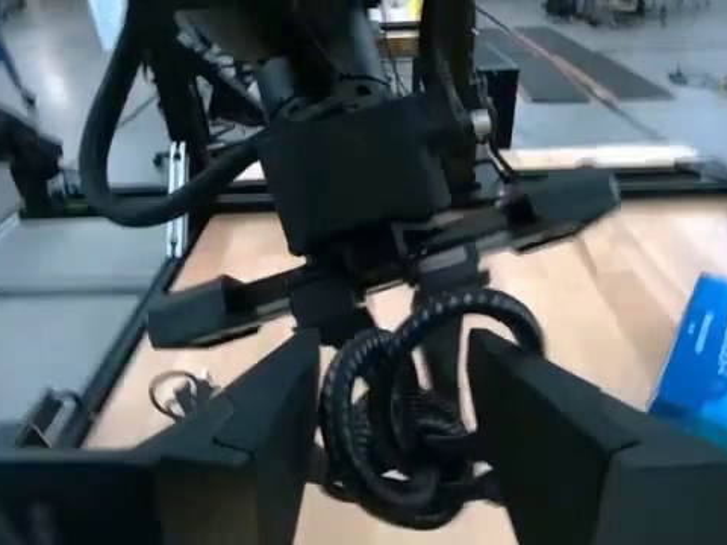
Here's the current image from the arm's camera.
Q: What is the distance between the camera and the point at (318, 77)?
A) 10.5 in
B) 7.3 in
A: B) 7.3 in
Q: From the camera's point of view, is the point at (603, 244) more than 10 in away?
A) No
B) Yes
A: B) Yes
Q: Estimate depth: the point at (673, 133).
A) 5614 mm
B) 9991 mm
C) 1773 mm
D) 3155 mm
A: D) 3155 mm
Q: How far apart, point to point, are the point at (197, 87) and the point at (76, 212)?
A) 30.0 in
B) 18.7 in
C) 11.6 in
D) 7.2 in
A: C) 11.6 in
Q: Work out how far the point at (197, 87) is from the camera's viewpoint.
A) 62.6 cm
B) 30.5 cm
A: A) 62.6 cm
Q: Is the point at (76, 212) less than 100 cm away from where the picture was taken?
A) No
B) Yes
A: B) Yes
